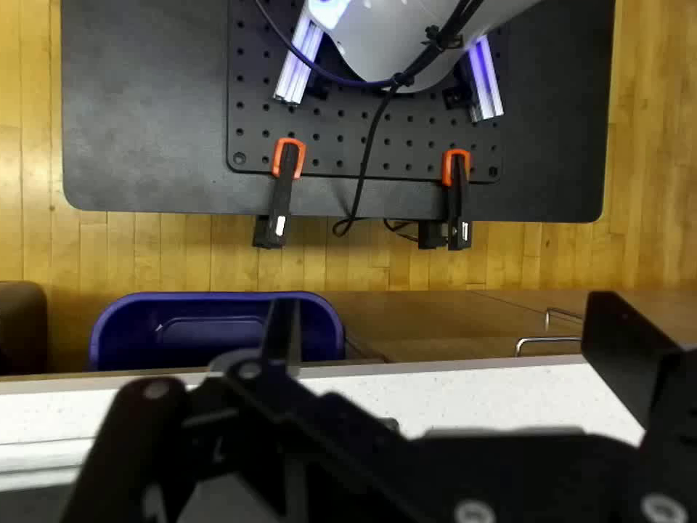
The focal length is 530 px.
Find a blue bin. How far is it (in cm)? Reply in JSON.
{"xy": [161, 329], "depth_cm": 104.7}
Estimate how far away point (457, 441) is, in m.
0.097
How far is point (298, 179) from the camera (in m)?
0.528
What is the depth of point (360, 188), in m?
0.534
